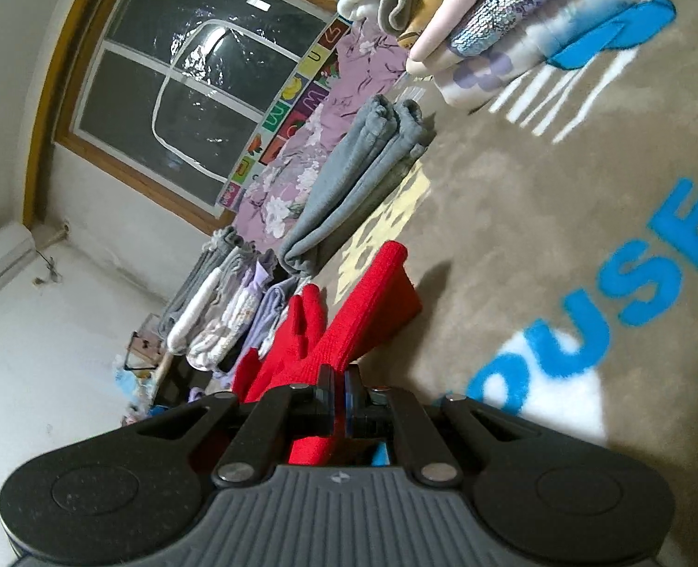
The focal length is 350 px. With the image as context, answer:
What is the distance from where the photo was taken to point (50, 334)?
149.2 centimetres

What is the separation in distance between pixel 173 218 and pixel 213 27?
45.49 inches

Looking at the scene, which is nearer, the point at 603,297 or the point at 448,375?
the point at 603,297

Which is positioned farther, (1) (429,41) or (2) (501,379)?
(1) (429,41)

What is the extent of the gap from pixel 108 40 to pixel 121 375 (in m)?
2.01

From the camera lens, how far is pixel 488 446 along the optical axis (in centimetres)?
6.2

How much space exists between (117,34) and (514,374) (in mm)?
2363

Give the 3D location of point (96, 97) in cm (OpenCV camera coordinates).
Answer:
(-155.3, -117.6, 148.8)

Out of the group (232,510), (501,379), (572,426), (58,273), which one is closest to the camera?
(232,510)

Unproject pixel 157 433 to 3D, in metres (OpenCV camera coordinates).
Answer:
(-0.044, 0.034, 0.065)

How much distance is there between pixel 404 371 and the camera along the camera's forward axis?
163 mm

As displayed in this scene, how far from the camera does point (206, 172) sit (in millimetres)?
1736

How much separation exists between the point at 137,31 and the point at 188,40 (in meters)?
0.39

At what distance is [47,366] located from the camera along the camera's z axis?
1.36m

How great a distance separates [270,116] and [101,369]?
5.566 ft

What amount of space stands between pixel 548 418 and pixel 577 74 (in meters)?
0.18

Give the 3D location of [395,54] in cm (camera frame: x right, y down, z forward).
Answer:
(17.1, -81.1, 102.6)

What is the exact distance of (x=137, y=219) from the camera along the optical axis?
190.8 centimetres

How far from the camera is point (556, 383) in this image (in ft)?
0.28

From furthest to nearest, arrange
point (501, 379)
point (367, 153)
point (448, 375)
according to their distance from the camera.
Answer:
point (367, 153), point (448, 375), point (501, 379)

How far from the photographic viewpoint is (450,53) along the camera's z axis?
209 mm

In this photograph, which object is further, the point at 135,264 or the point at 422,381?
the point at 135,264

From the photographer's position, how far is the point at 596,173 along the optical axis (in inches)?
4.15
